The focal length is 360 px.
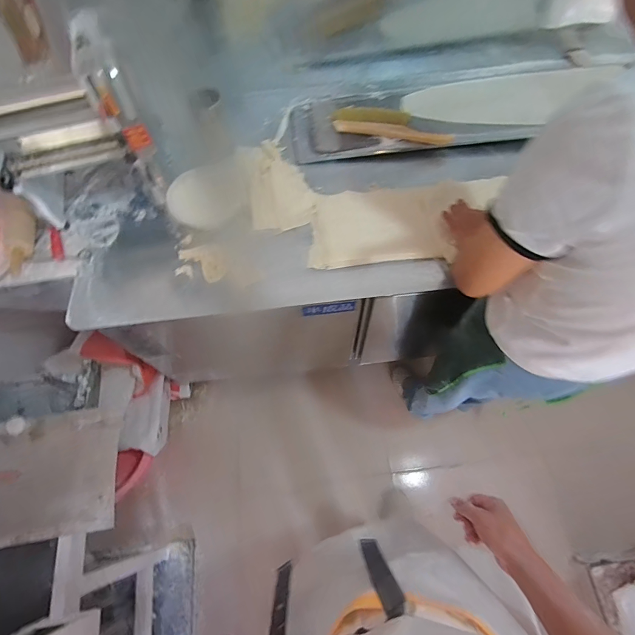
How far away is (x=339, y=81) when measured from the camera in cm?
126.0

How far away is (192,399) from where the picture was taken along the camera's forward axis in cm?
159.4

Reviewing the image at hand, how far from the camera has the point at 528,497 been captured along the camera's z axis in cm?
144.2

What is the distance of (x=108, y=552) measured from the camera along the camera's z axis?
133.7 cm

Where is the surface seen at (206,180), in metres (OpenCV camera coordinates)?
(-0.299, -0.369, 0.967)

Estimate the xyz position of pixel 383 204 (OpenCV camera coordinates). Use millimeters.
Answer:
(168, -289, 916)

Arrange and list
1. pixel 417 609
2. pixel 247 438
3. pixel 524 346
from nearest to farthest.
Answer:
1. pixel 417 609
2. pixel 524 346
3. pixel 247 438

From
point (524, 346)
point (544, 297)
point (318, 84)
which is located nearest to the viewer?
point (544, 297)

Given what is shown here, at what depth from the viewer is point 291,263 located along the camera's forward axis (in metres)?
0.909

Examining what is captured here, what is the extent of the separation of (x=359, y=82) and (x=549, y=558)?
188.0 centimetres

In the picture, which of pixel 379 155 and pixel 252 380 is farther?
pixel 252 380

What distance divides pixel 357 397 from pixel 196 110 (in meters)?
1.203

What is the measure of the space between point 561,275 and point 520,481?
1.294 meters

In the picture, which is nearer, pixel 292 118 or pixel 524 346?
pixel 524 346

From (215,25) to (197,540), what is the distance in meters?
1.808

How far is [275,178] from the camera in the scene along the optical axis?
3.155ft

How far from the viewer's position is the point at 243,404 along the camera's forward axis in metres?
1.475

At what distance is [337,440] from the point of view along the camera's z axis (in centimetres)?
149.0

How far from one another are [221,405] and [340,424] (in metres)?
0.505

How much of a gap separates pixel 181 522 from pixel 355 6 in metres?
1.980

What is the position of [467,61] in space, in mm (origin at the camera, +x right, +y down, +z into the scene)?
(535, -914, 1282)

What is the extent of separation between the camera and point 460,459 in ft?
4.984

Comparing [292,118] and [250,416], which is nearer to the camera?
[292,118]
